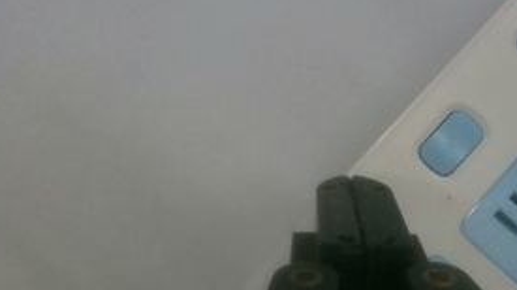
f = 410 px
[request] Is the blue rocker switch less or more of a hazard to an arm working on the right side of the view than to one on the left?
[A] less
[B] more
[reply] B
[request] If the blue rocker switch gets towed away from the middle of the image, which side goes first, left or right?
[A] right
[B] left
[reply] A
